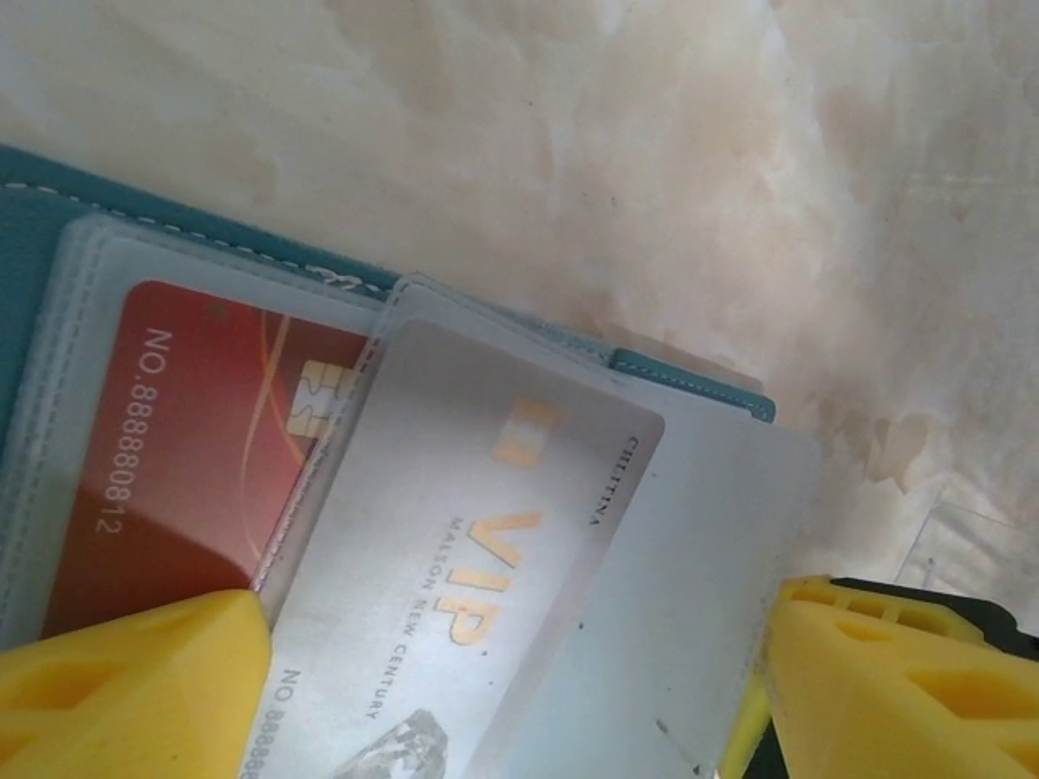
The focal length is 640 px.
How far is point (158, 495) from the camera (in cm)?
8.5
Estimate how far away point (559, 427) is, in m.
0.111
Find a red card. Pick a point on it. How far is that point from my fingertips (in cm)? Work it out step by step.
Where the fingertips would meet: pixel (514, 627), depth ≈ 9.4 cm
Red card: pixel (221, 390), depth ≈ 8.5 cm
Forward = object depth - fingertip depth = 8.5 - 9.4 = -0.9 cm
Right of the fingertips ≈ -3.9 cm
Down from the fingertips ≈ -3.5 cm
Distance = √(forward² + right² + down²) = √((-0.9)² + (-3.9)² + (-3.5)²) = 5.3 cm
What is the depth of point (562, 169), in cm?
11.2
